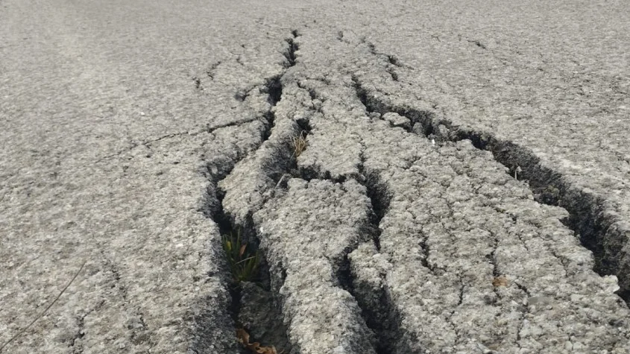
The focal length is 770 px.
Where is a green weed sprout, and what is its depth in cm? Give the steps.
Position in the image: (241, 258)
Endpoints: (230, 233), (250, 280)
Size in the image = √((250 − 230)² + (280 − 233)²) = 51 px
Physical size ≈ 4.5 cm
Distance from the camera = focal length × physical size / size in the image = 770 × 4.5 / 51 = 67.9 cm
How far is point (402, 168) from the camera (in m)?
0.753
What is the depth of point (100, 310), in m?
0.608
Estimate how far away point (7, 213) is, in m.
0.739
